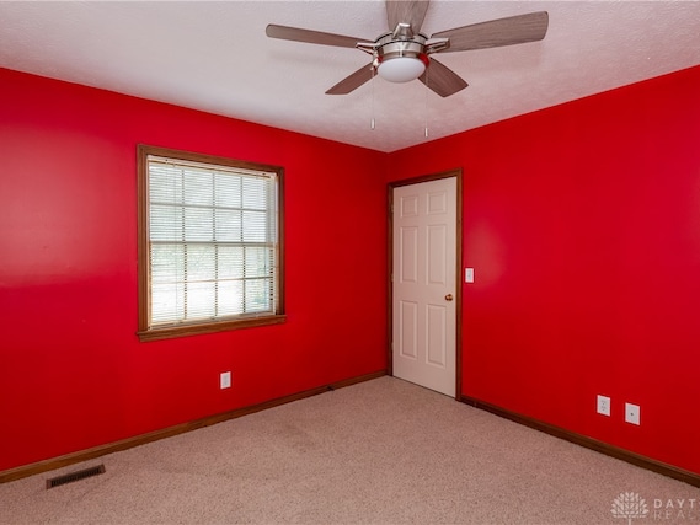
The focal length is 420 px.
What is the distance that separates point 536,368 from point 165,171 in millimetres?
3130

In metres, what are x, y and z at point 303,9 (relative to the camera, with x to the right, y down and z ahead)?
(-0.20, -1.10, 1.82)

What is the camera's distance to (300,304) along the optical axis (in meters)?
3.76

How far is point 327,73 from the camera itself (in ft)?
8.11

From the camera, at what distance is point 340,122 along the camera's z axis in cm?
339

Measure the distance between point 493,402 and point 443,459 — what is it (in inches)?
38.0

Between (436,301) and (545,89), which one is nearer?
(545,89)

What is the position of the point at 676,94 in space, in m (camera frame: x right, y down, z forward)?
(1.93, -1.00, 2.45)

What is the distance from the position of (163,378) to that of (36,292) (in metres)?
0.98

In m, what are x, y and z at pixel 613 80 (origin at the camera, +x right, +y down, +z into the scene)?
(1.63, -1.13, 2.57)

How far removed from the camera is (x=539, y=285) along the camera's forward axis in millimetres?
3147

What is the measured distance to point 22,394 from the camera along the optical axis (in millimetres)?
2515

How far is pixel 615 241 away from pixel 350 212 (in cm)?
224

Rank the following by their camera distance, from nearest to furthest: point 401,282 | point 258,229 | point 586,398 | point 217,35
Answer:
point 217,35 < point 586,398 < point 258,229 < point 401,282

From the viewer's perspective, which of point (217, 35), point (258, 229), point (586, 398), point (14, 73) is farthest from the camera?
point (258, 229)

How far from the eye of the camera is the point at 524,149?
3214mm

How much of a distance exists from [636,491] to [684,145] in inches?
79.3

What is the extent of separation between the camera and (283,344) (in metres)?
3.65

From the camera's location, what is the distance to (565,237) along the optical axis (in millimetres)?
2987

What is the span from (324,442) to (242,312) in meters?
1.21

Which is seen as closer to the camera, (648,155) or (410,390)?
(648,155)

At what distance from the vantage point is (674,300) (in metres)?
2.48

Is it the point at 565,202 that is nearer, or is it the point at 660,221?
the point at 660,221
